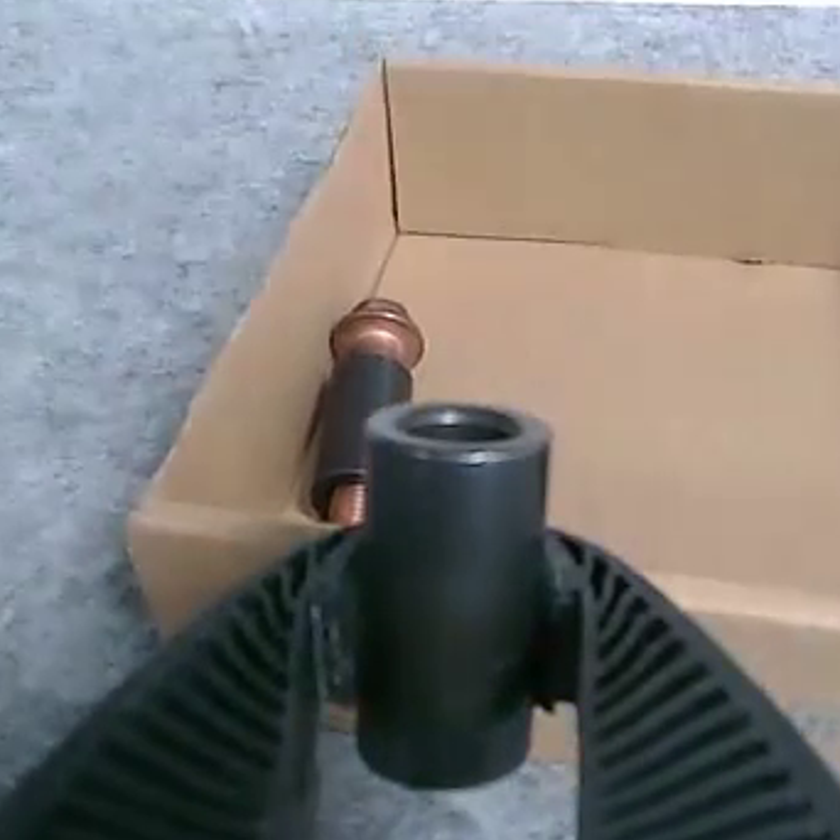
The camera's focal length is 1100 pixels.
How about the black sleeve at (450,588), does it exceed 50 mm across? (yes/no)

No.

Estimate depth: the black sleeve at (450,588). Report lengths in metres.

~0.112 m.

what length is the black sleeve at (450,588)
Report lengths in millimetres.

~40 mm.

